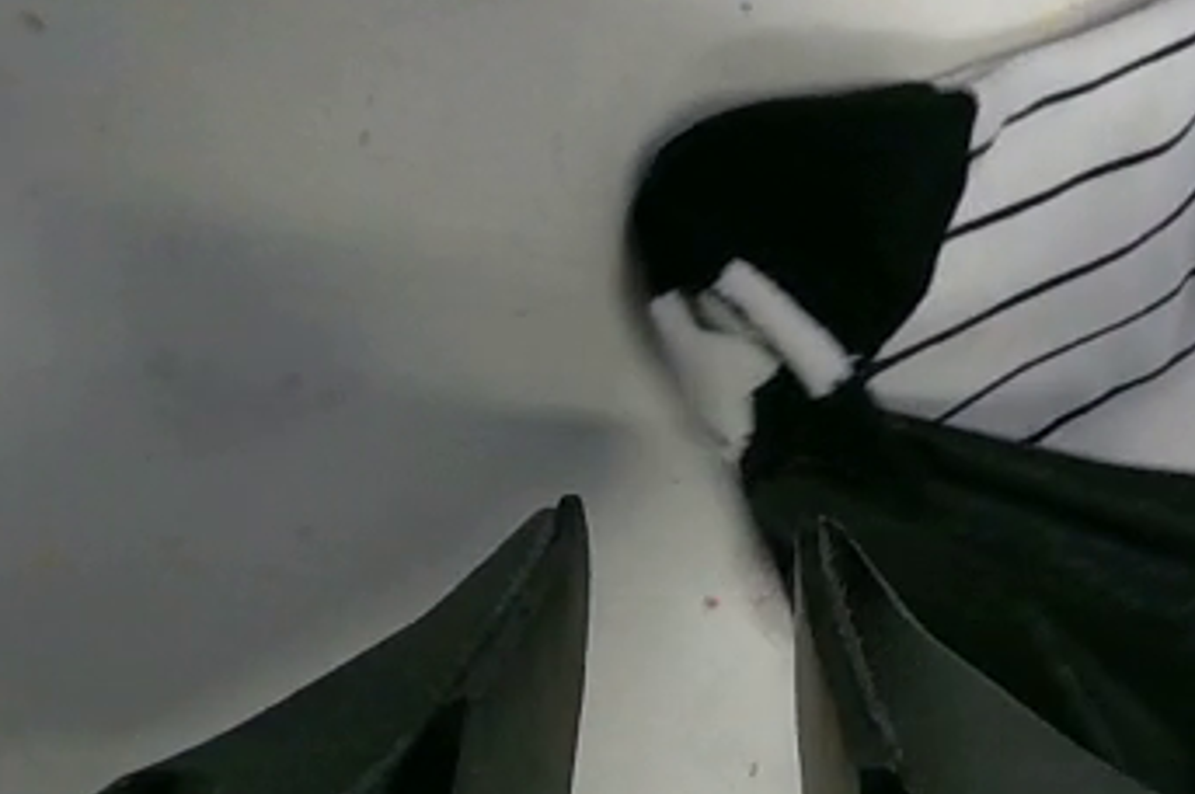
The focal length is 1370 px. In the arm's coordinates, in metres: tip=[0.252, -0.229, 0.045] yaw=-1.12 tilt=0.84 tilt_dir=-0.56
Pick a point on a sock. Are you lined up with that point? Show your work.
Sock: pixel (994, 248)
Spot straight below the gripper: (501, 423)
Offset right in the picture ≈ 0.092 m
Offset up in the picture ≈ 0.002 m
Picture right, in the arm's axes = (cos(yaw), sin(yaw)) = (cos(-1.12), sin(-1.12)) = (0.436, -0.900)
Picture up, in the arm's axes = (-sin(yaw), cos(yaw)) = (0.900, 0.436)
Move = offset right × picture right + offset up × picture up = 0.092 × (0.436, -0.900) + 0.002 × (0.900, 0.436) = (0.042, -0.082) m
New position = tip + move = (0.252, -0.229) + (0.042, -0.082) = (0.294, -0.311) m
Length of the move = √(0.042² + (-0.082)²) = 0.092 m
Lined up (within 0.02 m)? 0.092 ≥ 0.02, so no
